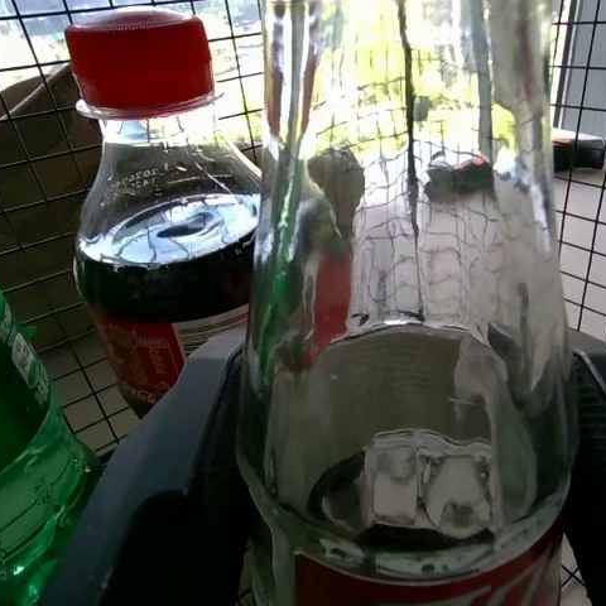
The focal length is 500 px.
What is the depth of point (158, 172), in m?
0.125
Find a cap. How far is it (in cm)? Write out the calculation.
Pixel: (138, 57)
Endpoints: (73, 72), (209, 47)
Size in the image = √((209 − 73)² + (72 − 47)²) = 138 px
Real size ≈ 3.0 cm
Depth = focal length × real size / size in the image = 500 × 3.0 / 138 = 10.9 cm
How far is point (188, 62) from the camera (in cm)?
11.1
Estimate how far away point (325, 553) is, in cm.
6.2
